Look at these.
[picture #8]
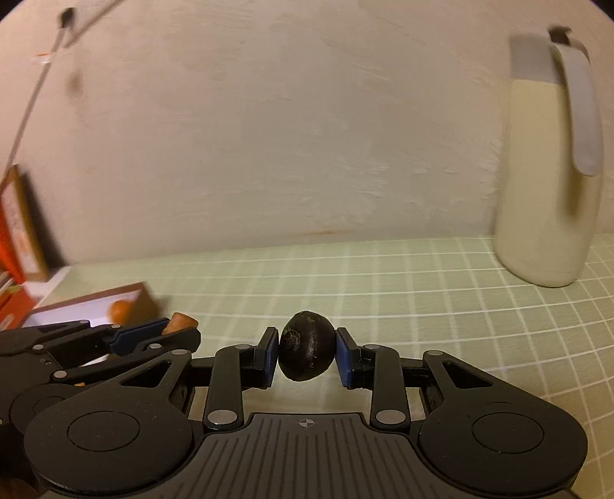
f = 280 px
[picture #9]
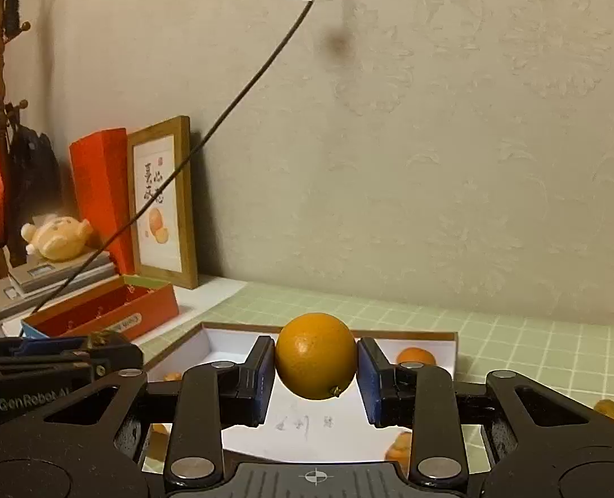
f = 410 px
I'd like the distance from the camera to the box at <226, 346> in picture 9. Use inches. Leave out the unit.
21.4
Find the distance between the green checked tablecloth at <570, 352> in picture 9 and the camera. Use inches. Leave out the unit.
15.6
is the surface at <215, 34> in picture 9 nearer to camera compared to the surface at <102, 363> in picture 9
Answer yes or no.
no
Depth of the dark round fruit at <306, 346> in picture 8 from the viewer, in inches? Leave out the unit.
5.0
